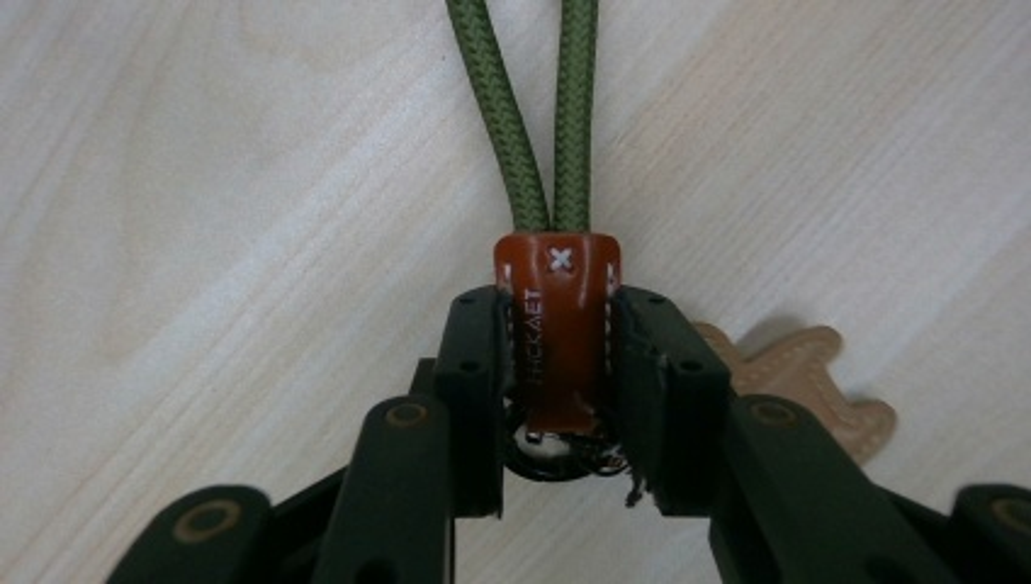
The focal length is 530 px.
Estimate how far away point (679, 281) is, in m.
0.11
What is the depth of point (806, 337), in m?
0.11
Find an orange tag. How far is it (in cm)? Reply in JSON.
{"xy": [555, 268], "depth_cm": 9.0}
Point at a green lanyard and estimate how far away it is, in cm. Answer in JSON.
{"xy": [567, 181], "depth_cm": 8.8}
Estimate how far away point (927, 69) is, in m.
0.11
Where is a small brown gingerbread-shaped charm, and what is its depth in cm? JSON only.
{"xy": [786, 371], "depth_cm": 11.1}
